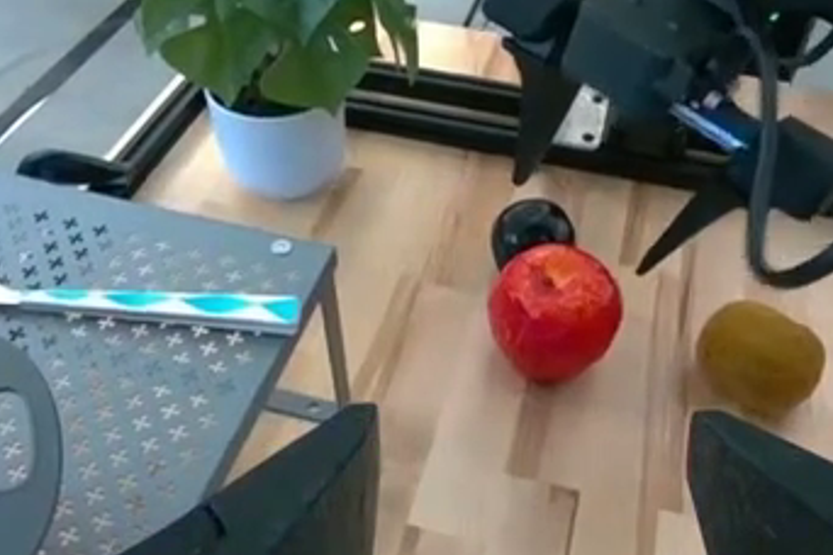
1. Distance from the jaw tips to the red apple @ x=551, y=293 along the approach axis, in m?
0.327 metres or so.
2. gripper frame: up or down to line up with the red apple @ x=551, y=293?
Shift down.
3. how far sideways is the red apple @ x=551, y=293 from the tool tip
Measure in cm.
3.8 centimetres right, approximately.
